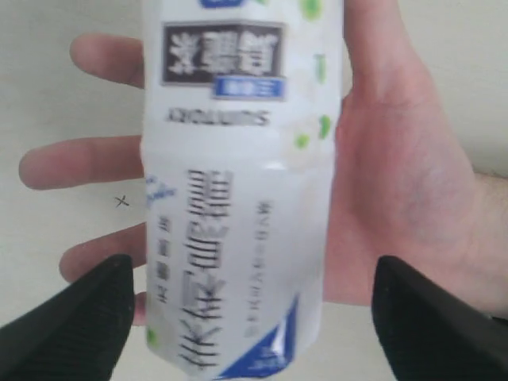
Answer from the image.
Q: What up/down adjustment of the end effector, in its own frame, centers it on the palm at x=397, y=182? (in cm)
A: up: 2.6 centimetres
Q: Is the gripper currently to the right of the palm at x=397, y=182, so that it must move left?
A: nope
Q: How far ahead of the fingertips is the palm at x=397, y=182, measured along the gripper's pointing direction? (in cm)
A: roughly 1.8 centimetres
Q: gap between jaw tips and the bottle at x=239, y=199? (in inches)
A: roughly 1.6 inches
